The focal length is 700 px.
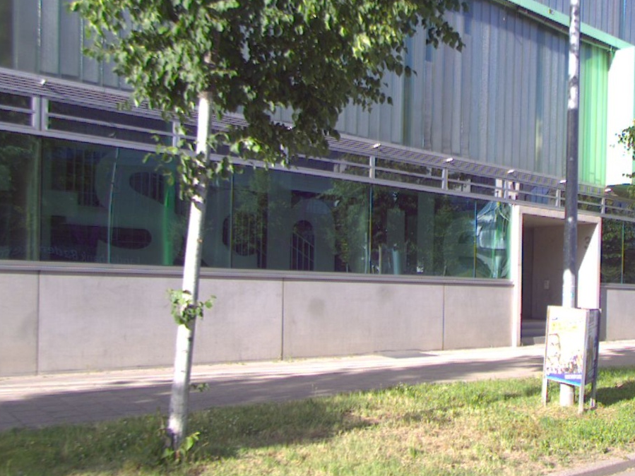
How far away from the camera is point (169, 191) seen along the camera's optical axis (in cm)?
1090

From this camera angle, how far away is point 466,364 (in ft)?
37.2

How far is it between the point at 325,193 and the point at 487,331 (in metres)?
6.84

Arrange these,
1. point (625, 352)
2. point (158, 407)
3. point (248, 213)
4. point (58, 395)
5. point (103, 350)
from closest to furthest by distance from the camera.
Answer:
1. point (158, 407)
2. point (58, 395)
3. point (103, 350)
4. point (625, 352)
5. point (248, 213)

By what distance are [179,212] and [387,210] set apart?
7.63 meters

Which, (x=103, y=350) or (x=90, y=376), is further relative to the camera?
(x=103, y=350)

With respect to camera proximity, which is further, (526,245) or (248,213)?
(248,213)

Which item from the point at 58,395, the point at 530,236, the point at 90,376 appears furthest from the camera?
the point at 530,236

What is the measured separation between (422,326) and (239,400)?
6272 millimetres

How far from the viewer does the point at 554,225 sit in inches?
707

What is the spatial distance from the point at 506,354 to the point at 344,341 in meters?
3.05

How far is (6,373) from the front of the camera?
31.1 feet

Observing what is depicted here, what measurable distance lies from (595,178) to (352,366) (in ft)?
31.0

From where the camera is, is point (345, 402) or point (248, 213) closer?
point (345, 402)

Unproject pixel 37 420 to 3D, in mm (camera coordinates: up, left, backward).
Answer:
(-1668, 2628, -6857)

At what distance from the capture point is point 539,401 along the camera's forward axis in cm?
841

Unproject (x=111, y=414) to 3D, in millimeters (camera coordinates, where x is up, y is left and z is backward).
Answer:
(-1703, 2037, -7162)

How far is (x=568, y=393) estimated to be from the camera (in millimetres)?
8255

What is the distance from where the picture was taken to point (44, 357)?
9.75 metres

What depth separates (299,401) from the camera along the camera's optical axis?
7814mm

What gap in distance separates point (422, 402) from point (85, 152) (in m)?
9.19

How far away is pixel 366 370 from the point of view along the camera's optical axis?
10.5 metres

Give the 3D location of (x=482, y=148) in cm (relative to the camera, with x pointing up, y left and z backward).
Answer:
(182, -350, -1467)
